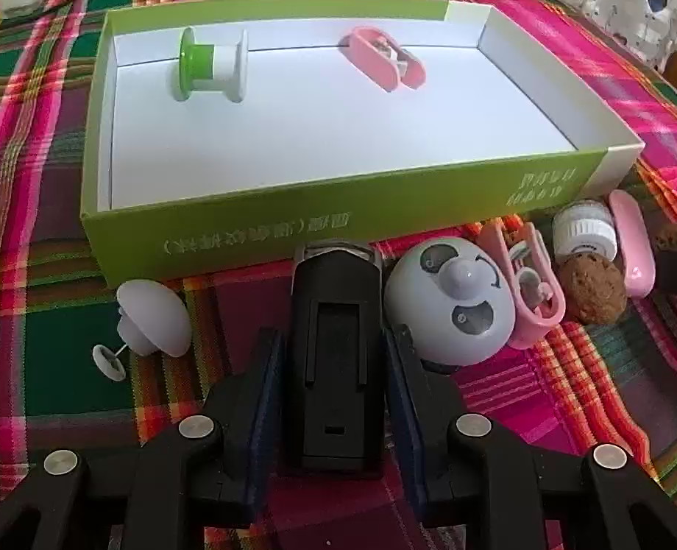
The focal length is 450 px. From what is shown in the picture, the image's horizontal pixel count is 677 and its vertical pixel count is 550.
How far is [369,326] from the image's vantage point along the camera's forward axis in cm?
11.8

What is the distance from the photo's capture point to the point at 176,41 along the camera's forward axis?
0.204 meters

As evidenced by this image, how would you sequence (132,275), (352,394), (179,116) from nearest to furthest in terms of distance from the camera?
(352,394), (132,275), (179,116)

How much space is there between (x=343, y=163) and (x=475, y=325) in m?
0.091

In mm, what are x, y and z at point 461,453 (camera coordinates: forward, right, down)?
(76, 22, 33)

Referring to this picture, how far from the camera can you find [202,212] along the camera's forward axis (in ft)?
0.390

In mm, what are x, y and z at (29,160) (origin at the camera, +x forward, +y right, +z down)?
(158, -134, -46)

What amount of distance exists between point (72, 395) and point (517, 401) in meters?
0.137

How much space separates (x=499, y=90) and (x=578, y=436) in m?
0.201

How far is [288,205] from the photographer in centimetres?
12.9

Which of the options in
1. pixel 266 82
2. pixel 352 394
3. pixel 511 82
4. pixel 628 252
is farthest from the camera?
pixel 511 82

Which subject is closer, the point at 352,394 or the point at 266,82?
the point at 352,394

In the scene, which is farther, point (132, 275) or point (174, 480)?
point (132, 275)

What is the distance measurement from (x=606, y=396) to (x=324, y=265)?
0.113 metres

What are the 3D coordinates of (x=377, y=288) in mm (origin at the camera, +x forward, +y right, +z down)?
(126, 11, 4)

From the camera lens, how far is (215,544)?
0.328ft

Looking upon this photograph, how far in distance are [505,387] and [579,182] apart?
0.103m

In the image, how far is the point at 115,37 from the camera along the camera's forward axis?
0.188 metres

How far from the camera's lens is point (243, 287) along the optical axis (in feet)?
0.476

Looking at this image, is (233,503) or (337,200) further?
(337,200)

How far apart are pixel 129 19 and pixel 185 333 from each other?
0.168 m

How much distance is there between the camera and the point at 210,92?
200 mm

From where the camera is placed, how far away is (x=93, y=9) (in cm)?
24.5
